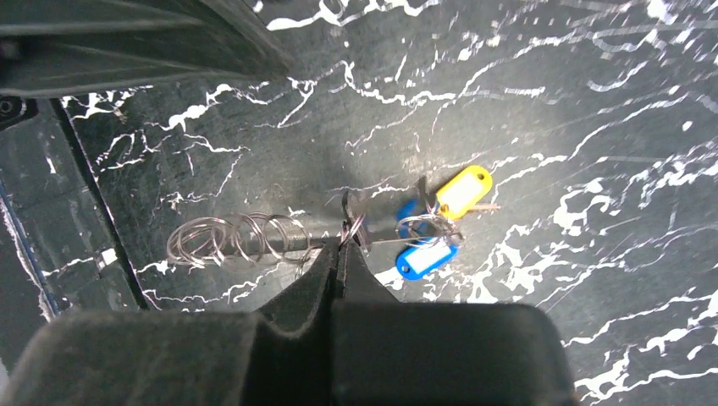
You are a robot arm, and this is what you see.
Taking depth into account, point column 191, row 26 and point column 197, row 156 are 18 cm apart.
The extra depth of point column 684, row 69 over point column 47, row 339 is 22 cm.
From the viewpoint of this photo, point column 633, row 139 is 25 cm away.
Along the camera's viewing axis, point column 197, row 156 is 27 cm out.
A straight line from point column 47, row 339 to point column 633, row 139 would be 32 cm long.
